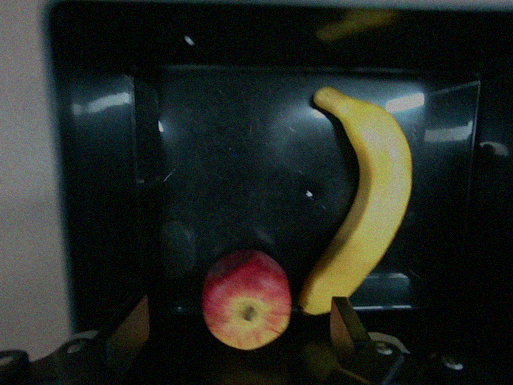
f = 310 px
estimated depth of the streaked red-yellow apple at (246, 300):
21.9 cm
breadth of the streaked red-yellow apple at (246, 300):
6.4 cm
